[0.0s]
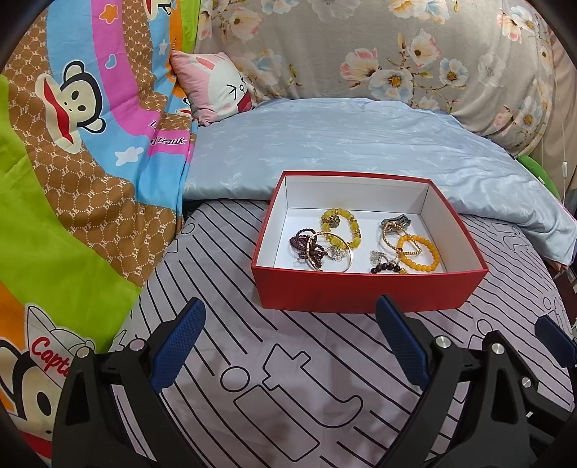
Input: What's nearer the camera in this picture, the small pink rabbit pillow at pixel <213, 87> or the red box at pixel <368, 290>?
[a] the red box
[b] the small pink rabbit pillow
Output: a
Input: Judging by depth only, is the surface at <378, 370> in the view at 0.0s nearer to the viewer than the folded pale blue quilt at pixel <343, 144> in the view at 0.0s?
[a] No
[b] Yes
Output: b
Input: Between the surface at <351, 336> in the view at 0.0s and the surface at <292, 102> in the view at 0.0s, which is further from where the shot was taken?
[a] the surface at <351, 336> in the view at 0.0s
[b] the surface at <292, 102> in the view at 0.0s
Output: b
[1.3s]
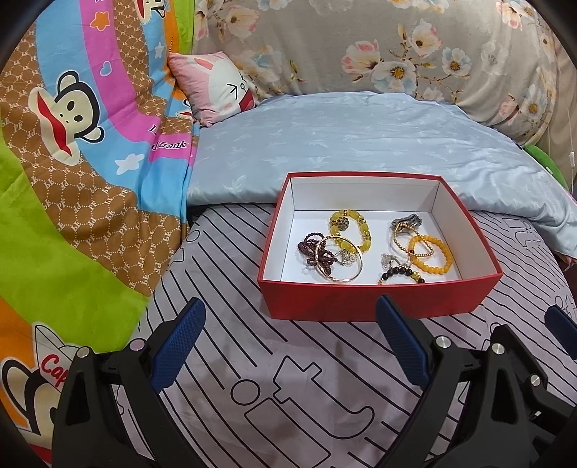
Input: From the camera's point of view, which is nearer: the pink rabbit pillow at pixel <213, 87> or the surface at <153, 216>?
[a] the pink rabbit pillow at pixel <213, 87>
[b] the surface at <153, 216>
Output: b
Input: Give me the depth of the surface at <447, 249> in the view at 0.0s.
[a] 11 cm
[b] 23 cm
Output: b
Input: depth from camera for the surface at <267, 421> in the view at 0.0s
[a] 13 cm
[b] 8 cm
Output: a
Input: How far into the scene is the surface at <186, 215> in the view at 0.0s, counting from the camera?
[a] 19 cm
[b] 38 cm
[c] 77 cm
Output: b
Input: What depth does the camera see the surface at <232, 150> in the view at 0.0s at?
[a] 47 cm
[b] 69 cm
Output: a
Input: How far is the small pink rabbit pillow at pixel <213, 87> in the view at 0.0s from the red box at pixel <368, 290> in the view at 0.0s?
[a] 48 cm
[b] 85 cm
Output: b
